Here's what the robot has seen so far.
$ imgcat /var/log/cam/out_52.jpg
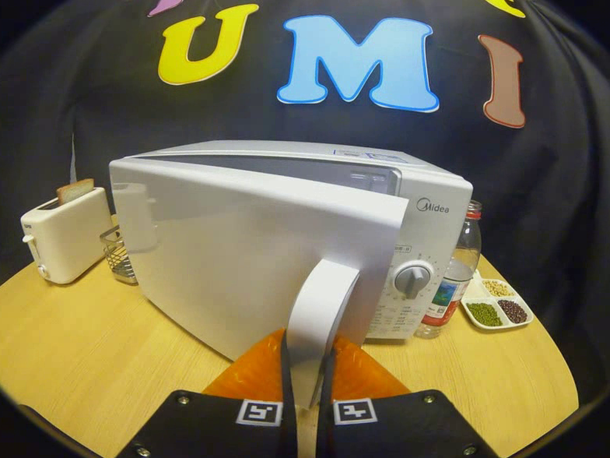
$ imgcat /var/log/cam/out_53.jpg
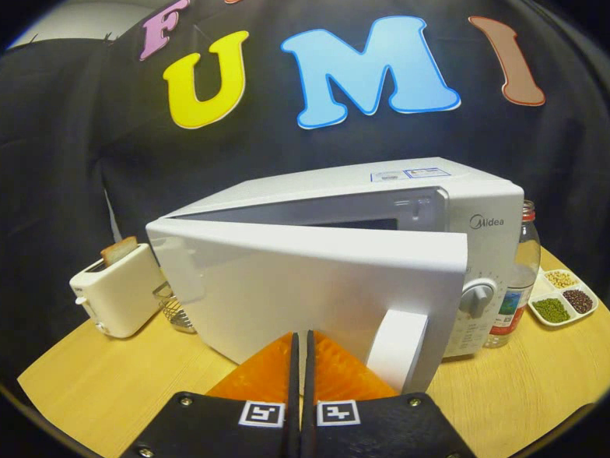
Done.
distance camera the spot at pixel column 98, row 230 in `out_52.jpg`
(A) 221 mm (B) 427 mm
(B)
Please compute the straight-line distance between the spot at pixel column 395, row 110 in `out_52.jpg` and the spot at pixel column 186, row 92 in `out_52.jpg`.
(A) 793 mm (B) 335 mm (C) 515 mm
(C)
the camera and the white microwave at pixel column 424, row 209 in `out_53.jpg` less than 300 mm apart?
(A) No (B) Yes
(B)
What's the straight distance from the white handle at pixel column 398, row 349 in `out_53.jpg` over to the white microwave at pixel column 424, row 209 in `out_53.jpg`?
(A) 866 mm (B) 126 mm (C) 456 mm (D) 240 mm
(B)
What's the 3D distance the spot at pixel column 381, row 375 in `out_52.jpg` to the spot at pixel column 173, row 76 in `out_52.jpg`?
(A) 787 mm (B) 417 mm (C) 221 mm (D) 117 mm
(A)
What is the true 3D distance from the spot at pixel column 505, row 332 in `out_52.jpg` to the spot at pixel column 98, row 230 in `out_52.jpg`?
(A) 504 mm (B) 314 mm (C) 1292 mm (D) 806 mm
(D)
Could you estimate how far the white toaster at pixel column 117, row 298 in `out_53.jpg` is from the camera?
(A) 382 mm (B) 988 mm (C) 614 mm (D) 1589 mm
(A)
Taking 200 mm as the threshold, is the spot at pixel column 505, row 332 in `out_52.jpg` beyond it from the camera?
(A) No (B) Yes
(B)
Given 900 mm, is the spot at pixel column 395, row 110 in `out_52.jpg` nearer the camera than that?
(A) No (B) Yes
(B)
